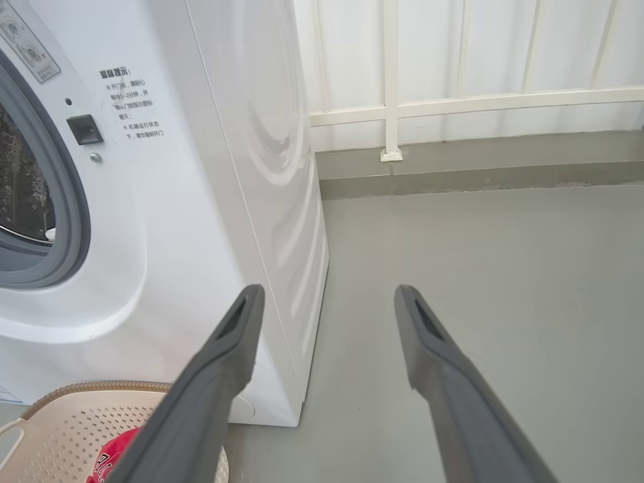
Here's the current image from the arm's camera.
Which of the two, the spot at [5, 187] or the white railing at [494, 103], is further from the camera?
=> the white railing at [494, 103]
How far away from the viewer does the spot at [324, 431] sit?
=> 19.3 inches
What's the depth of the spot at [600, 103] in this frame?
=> 41.3 inches
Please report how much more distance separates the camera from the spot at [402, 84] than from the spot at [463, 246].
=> 10.0 inches
